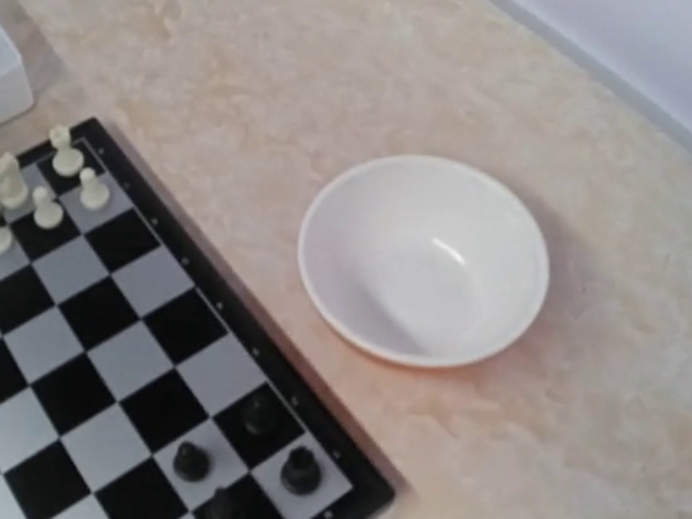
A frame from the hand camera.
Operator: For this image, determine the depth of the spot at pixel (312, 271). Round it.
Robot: 33 centimetres
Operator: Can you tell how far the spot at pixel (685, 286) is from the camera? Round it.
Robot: 41 centimetres
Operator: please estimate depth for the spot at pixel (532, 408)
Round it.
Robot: 36 centimetres
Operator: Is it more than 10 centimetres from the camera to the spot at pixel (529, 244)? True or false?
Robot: true
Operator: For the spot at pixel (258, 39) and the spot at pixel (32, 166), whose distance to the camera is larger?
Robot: the spot at pixel (258, 39)
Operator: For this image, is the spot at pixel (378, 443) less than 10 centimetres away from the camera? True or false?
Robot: false
